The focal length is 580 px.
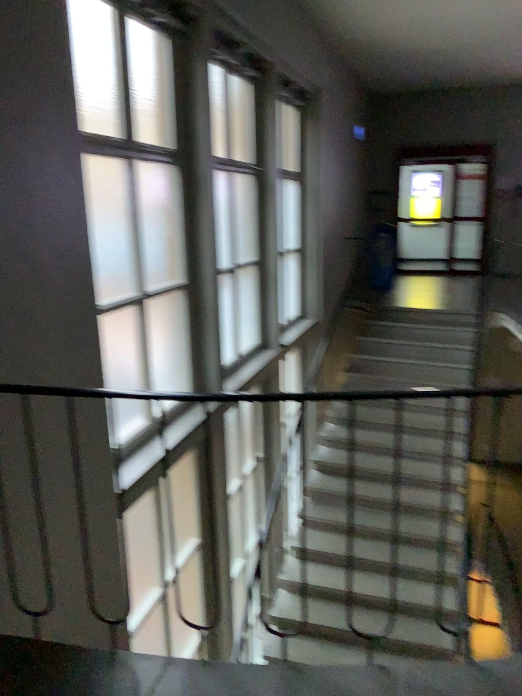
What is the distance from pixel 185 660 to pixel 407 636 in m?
0.73

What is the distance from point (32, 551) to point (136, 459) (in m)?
1.16

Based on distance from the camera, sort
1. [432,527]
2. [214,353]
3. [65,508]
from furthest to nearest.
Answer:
1. [214,353]
2. [65,508]
3. [432,527]

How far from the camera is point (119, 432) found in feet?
11.1

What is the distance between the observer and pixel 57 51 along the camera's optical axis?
2334 millimetres

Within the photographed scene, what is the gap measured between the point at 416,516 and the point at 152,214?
2.82m

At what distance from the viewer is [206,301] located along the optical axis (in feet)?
14.0

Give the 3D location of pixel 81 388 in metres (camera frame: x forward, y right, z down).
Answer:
(2.01, -0.62, 0.17)

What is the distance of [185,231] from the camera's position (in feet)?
13.7

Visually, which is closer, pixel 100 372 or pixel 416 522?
pixel 416 522

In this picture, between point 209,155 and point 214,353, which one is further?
point 214,353

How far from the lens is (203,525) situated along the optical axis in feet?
14.8

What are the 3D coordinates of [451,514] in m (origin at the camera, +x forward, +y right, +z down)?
(1.77, 0.59, 0.53)

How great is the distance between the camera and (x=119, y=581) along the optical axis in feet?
9.88

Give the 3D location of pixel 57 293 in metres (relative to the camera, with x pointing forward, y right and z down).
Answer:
(2.41, -0.84, -0.19)

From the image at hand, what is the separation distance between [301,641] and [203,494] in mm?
2662

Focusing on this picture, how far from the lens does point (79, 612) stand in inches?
105

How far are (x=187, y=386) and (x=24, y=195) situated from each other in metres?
2.45

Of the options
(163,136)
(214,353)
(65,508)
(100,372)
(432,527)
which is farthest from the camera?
(214,353)

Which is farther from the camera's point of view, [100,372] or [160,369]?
[160,369]

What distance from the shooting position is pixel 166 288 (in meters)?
4.22

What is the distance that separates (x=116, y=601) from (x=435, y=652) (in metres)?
1.76

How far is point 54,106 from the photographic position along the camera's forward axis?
2332 millimetres
